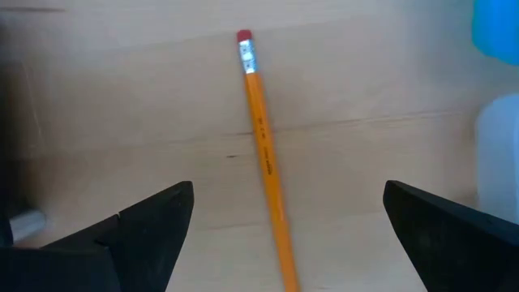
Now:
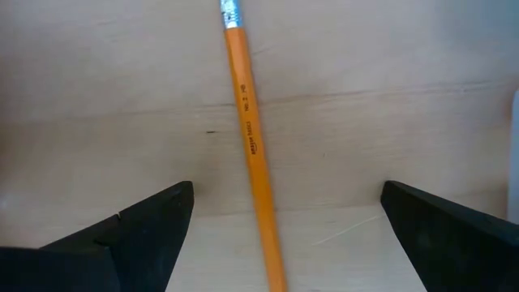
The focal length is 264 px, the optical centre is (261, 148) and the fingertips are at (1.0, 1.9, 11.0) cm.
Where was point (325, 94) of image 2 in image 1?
[327, 122]
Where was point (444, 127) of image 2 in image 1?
[423, 147]
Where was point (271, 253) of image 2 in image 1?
[285, 257]
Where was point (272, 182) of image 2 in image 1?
[285, 197]
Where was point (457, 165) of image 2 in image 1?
[435, 177]
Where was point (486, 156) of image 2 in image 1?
[458, 169]
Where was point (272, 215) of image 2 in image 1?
[286, 224]
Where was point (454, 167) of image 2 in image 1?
[433, 179]
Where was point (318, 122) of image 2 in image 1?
[322, 146]
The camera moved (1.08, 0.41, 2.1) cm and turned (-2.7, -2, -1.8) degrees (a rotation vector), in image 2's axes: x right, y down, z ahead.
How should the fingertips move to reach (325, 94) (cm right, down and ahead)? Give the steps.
Match in image 1: (327, 122)
Lens distortion: small
Corrected for the turn = (327, 122) rotated by (2.7, 2, 1.8) degrees = (338, 111)
Disparity in y = 111 - 94 = 17 px
Pixels from centre = 111 - 148 = -37 px
Depth = (focal length × move down - pixels from centre × move ahead) / disparity = (264 × 0.41 - (-37) × 2.1) / 17 = (108.24 - (-77.7)) / 17 = 185.94 / 17 = 10.9 cm
Right of the camera = (x - centre x) × depth / focal length = (325 - 261) × 10.9 / 264 = 2.6 cm
Down from the camera = (y - centre y) × depth / focal length = (94 - 148) × 10.9 / 264 = -2.2 cm
Offset = (right, down, depth) - fingertips = (2.6, -2.2, 10.9) - (1.0, 1.9, 11.0) = (1.6, -4.1, -0.1) cm
Between the fingers? no
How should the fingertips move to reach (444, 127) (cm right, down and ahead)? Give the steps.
Match in image 1: (423, 147)
Lens distortion: small
Corrected for the turn = (423, 147) rotated by (2.7, 2, 1.8) degrees = (436, 140)
Disparity in y = 140 - 127 = 13 px
Pixels from centre = 140 - 148 = -8 px
Depth = (focal length × move down - pixels from centre × move ahead) / disparity = (264 × 0.41 - (-8) × 2.1) / 13 = (108.24 - (-16.8)) / 13 = 125.04 / 13 = 9.6 cm
Right of the camera = (x - centre x) × depth / focal length = (444 - 261) × 9.6 / 264 = 6.7 cm
Down from the camera = (y - centre y) × depth / focal length = (127 - 148) × 9.6 / 264 = -0.8 cm
Offset = (right, down, depth) - fingertips = (6.7, -0.8, 9.6) - (1.0, 1.9, 11.0) = (5.7, -2.7, -1.4) cm
Between the fingers? no
